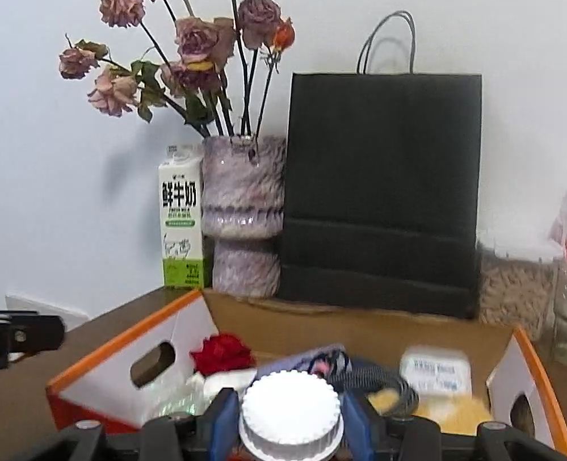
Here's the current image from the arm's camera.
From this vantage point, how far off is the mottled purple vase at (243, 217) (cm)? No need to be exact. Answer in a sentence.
I'd estimate 59 centimeters.
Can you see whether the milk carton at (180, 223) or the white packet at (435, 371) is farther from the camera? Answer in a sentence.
The milk carton sits farther back.
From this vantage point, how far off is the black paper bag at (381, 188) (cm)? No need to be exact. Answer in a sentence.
I'd say 52 centimeters.
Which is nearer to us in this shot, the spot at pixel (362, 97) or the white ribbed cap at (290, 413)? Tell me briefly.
The white ribbed cap at (290, 413), I think.
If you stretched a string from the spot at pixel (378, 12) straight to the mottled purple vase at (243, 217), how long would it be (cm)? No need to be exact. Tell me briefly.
~38 centimeters
